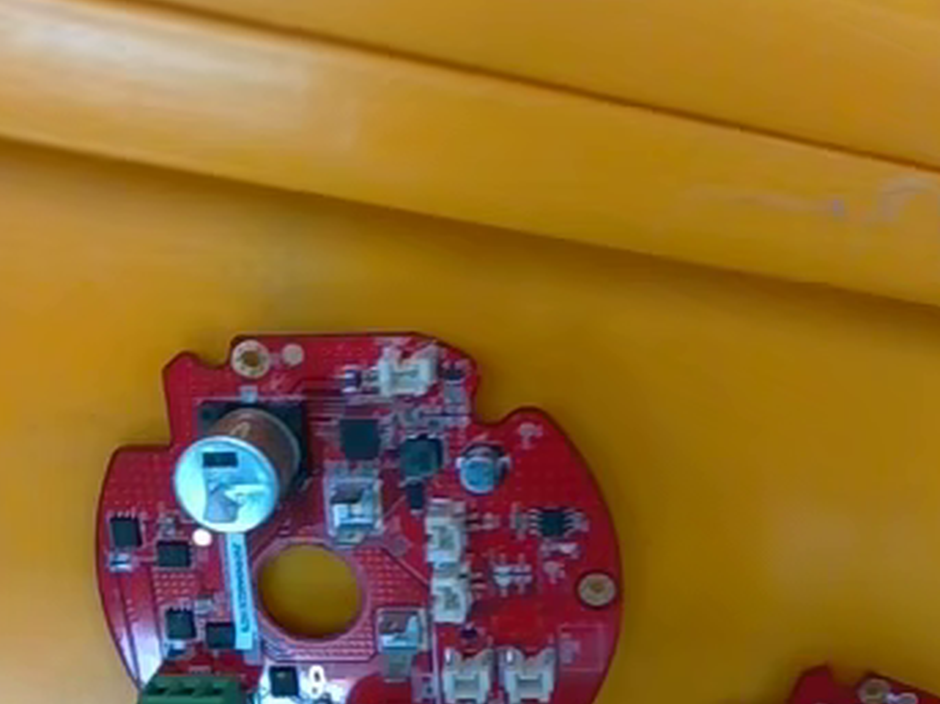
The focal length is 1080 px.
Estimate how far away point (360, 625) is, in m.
0.191
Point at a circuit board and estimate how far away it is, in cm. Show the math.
Location: (478, 582)
Opposite edges: (100, 577), (620, 577)
Span in pixels = 620 - 100 = 520 px
Real span ≈ 9.1 cm
Distance = focal length · real span / span in pixels = 1080 · 9.1 / 520 = 18.9 cm
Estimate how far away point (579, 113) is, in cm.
11.3
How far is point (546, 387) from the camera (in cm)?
19.0
